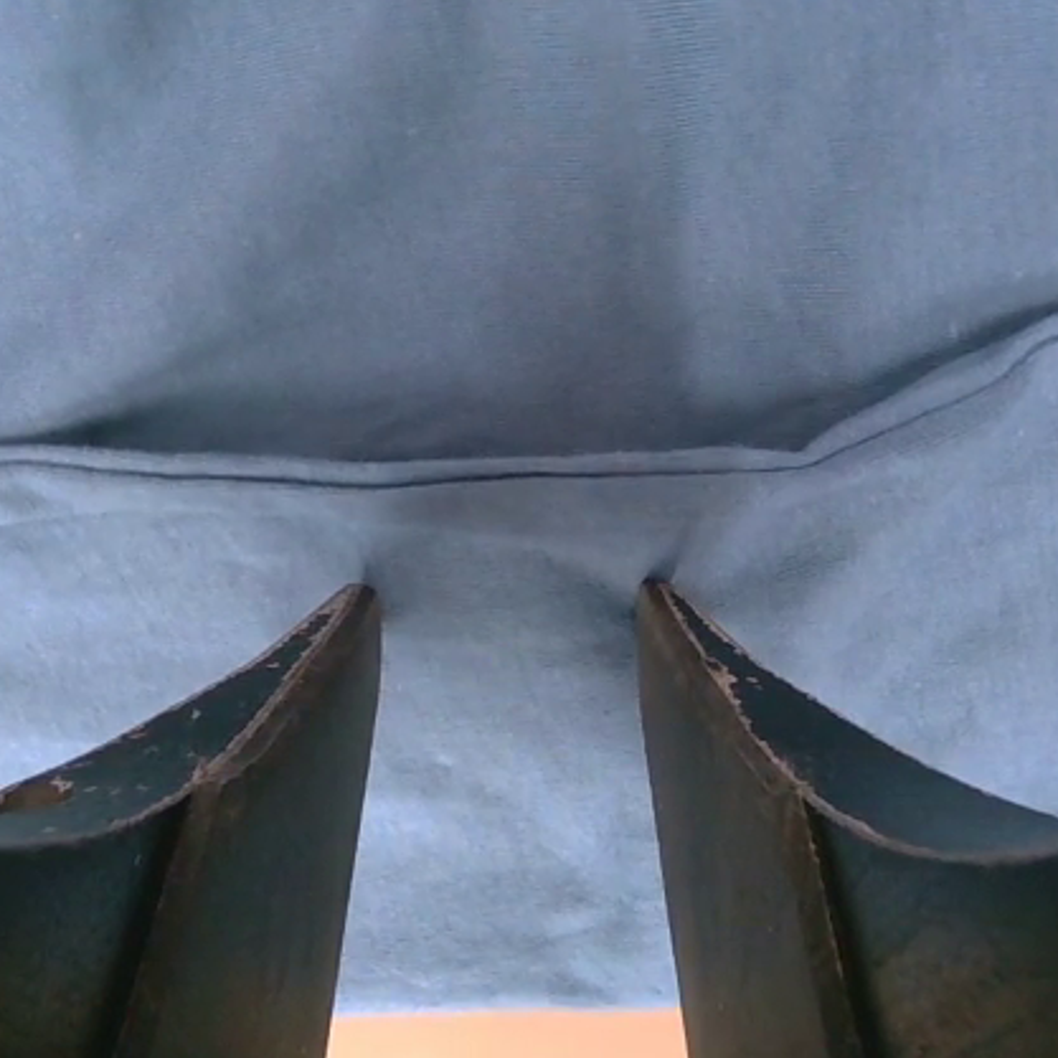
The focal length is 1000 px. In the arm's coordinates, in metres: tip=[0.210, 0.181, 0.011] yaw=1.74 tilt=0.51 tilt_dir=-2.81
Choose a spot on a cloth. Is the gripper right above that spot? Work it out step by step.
Cloth: pixel (818, 237)
Spot straight below the gripper: (507, 602)
Offset right in the picture ≈ 0.039 m
Offset up in the picture ≈ 0.055 m
Picture right, in the arm's axes = (cos(yaw), sin(yaw)) = (cos(1.74), sin(1.74)) = (-0.168, 0.986)
Picture up, in the arm's axes = (-sin(yaw), cos(yaw)) = (-0.986, -0.168)
Move = offset right · picture right + offset up · picture up = 0.039 · (-0.168, 0.986) + 0.055 · (-0.986, -0.168) = (-0.061, 0.029) m
Goal = tip + move = (0.210, 0.181) + (-0.061, 0.029) = (0.149, 0.210) m
Distance to move = √((-0.061)² + 0.029²) = 0.068 m
Lined up (within 0.02 m)? 0.068 ≥ 0.02, so no
